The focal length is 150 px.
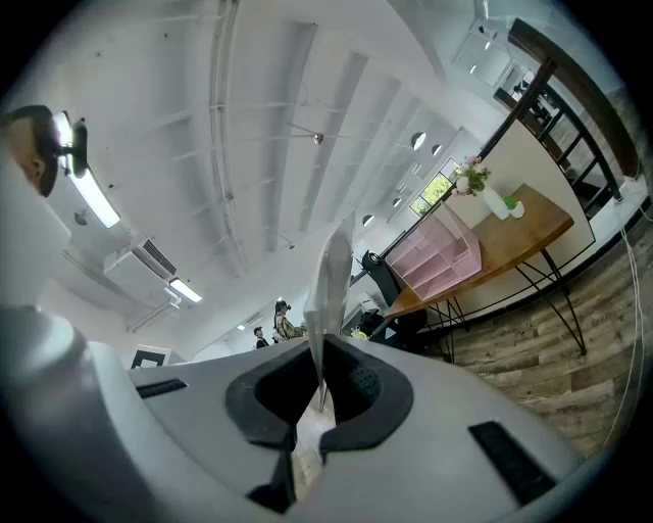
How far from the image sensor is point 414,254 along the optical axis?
0.650 m

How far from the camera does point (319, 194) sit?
455.4 centimetres

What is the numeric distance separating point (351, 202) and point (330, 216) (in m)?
1.013

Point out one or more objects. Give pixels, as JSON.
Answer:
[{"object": "notebook", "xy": [332, 275]}]

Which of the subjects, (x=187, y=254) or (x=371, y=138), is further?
(x=371, y=138)

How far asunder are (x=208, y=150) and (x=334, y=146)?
2.823m

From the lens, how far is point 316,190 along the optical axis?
4269mm

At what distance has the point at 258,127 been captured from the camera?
1915 millimetres

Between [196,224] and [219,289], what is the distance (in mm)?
2552

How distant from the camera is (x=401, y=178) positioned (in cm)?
575.0

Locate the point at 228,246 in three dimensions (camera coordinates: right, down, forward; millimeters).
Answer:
(-2288, -281, 3317)

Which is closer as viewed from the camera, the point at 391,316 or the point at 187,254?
the point at 391,316

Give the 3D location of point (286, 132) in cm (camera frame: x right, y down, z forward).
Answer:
(-67.7, -224.3, 225.0)

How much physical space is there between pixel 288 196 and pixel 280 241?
163.8 cm

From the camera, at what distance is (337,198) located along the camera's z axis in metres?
5.361

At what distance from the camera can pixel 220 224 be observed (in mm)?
2735

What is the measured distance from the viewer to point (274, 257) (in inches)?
206.51

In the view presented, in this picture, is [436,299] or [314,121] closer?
[436,299]
